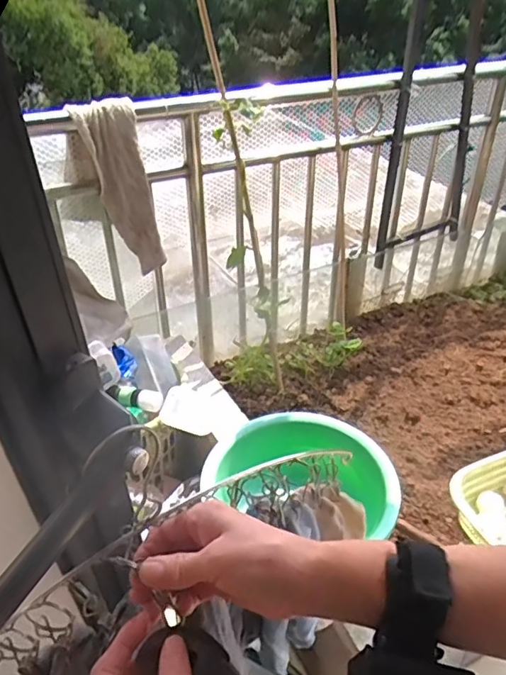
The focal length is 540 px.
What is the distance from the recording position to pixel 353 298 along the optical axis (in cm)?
185.0

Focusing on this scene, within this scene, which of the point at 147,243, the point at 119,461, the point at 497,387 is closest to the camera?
the point at 119,461

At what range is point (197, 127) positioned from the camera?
1327 mm

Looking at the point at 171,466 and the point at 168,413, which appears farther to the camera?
the point at 171,466

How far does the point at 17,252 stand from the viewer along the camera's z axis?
27.0 centimetres

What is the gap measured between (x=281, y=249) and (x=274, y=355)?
1.266m

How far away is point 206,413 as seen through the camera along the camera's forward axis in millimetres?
1314

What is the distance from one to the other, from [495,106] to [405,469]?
116.8 cm

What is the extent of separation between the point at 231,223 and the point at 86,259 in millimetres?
435

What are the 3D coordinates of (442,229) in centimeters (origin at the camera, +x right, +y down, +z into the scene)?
(65.4, -37.3, 185.2)

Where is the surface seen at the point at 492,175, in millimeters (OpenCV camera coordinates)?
(895, -606, 2008)

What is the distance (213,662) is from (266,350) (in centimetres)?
131.0

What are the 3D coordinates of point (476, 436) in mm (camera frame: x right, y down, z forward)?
(597, 264, 1433)

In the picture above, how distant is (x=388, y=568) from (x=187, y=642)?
135mm

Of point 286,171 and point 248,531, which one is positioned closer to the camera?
point 248,531

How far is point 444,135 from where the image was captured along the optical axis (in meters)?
1.666

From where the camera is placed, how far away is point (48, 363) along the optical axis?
0.310m

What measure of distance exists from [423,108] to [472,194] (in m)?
0.496

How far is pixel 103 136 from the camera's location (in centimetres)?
120.4

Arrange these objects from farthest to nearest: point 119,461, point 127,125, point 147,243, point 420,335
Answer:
point 420,335
point 147,243
point 127,125
point 119,461

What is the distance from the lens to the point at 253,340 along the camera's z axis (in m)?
2.149

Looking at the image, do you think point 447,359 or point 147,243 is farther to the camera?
point 447,359

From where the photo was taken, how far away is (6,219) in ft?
0.849
